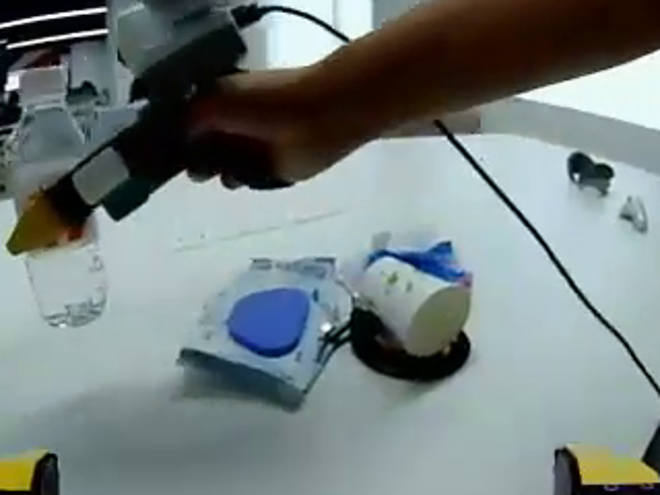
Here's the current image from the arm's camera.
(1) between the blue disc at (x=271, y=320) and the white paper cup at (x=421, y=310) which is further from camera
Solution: the blue disc
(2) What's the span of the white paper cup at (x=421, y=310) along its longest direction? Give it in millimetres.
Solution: 95mm
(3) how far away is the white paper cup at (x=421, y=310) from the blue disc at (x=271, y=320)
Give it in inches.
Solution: 5.8in
